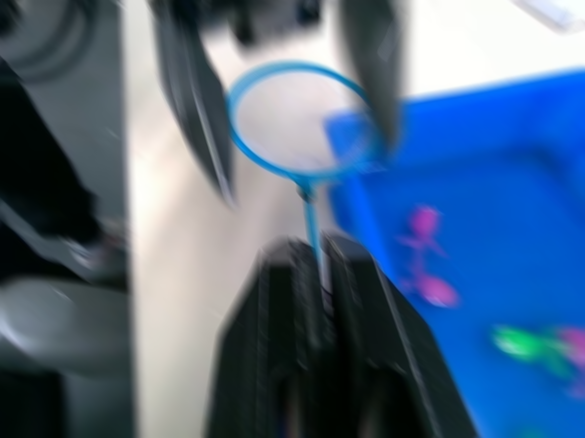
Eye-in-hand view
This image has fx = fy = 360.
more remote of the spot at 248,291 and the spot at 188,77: the spot at 188,77
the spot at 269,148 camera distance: 14.5 cm
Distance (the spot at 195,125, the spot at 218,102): 1.4 cm
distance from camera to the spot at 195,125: 11.5 cm
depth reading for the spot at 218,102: 12.3 cm
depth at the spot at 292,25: 14.2 cm
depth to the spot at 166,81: 12.1 cm
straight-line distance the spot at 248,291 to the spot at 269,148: 8.6 cm
